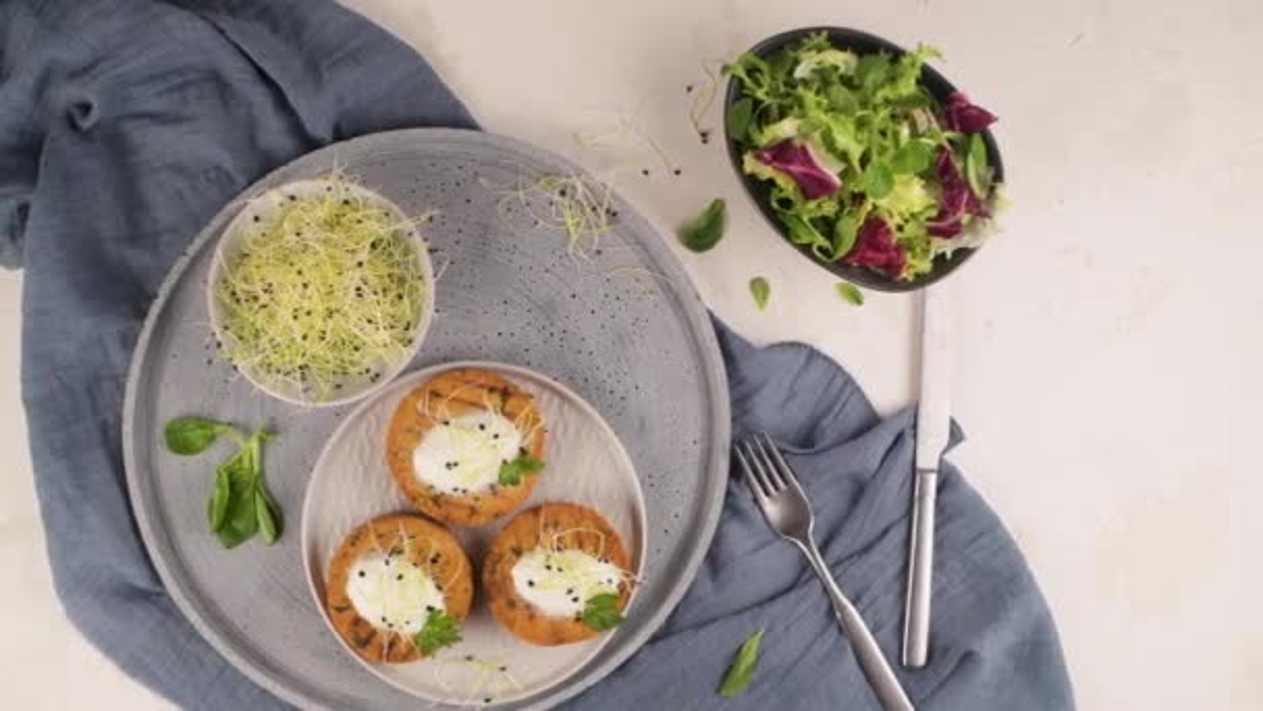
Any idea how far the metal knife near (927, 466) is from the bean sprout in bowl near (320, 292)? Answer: 33.6 centimetres
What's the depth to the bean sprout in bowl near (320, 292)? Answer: 92.9 centimetres
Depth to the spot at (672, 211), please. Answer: 100.6 centimetres
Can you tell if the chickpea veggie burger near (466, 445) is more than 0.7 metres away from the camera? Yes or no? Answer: Yes
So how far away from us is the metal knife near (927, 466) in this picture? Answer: 100.1 centimetres
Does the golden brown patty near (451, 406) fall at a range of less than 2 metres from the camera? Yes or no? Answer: Yes
